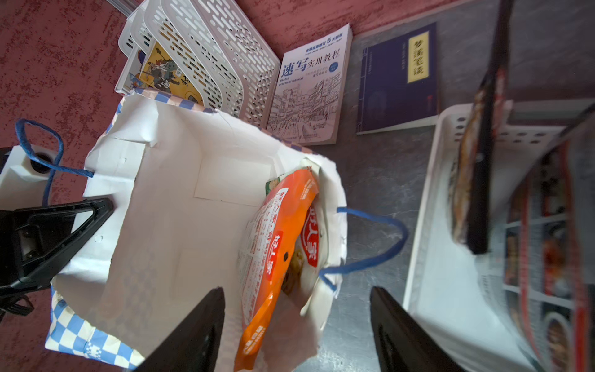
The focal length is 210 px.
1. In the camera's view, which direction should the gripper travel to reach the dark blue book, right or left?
Right.
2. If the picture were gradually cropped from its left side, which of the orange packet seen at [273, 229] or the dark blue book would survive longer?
The dark blue book.
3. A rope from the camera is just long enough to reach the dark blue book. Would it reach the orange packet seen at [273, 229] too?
Yes.
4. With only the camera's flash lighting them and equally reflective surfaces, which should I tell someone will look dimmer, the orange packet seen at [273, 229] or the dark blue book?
The dark blue book.
